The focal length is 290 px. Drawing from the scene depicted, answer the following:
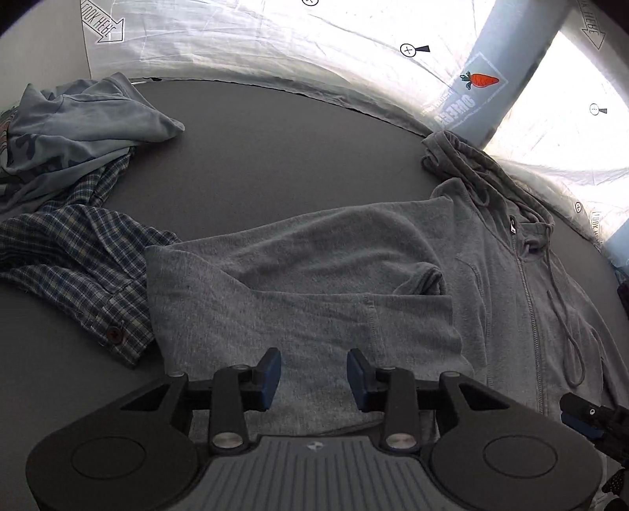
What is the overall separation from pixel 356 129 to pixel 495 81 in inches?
11.62

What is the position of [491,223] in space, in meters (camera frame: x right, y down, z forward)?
(0.259, -0.092, 0.363)

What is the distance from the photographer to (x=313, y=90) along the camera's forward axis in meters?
0.460

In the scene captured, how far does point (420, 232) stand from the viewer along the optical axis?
311 mm

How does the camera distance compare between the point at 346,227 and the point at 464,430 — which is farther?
the point at 346,227

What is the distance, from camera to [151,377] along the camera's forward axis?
17.4 cm

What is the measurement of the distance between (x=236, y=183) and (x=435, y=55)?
422 millimetres

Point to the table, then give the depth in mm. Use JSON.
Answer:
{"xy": [274, 149], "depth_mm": 340}

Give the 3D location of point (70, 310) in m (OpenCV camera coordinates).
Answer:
(-0.181, 0.017, 0.162)

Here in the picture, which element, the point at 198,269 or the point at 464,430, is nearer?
the point at 464,430

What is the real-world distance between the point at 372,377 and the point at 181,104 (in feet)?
1.560

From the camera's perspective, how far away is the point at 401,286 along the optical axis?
0.832ft

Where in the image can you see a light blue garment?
(79, 122)

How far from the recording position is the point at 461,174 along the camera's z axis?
371 millimetres

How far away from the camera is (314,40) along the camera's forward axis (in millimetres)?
388

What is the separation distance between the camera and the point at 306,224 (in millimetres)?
265

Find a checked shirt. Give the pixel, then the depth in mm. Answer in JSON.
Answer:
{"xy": [79, 251], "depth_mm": 184}

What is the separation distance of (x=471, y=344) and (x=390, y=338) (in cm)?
8.3

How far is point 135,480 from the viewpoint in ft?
0.141

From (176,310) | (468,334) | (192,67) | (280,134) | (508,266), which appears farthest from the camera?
(192,67)
